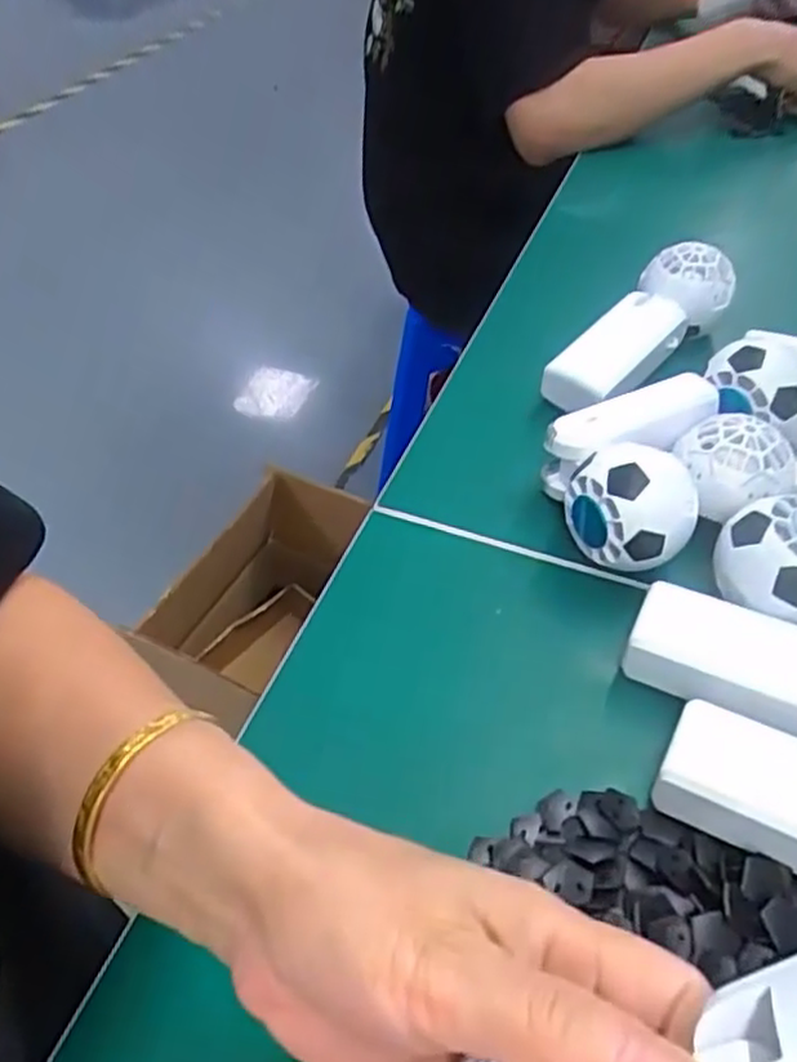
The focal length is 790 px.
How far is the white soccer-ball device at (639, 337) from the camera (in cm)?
51.1
